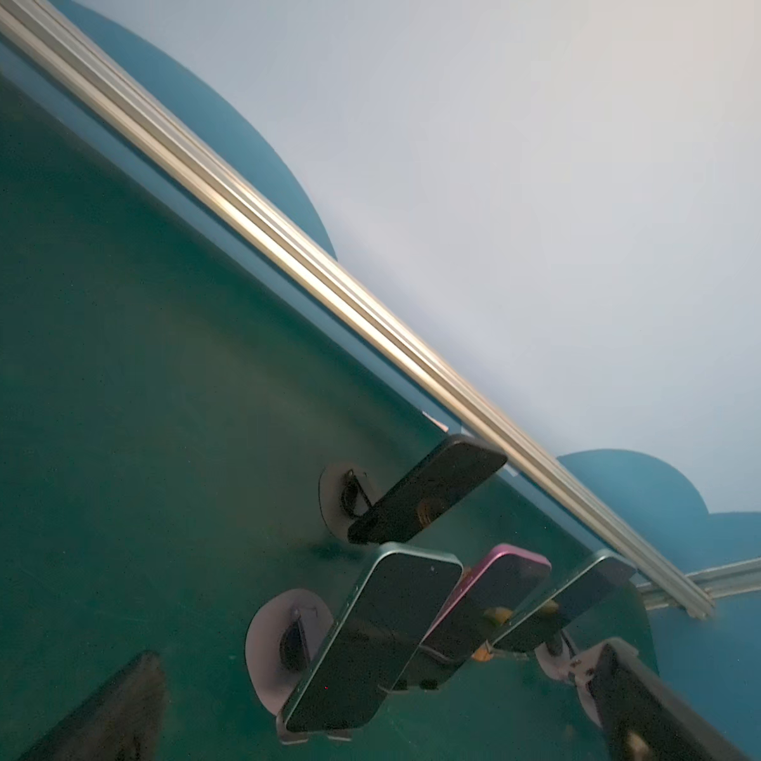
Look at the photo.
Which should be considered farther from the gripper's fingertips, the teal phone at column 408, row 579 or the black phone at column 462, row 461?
the black phone
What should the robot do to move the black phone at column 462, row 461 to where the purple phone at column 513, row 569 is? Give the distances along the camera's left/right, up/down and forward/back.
right: 3.0cm, down: 6.8cm, back: 2.8cm
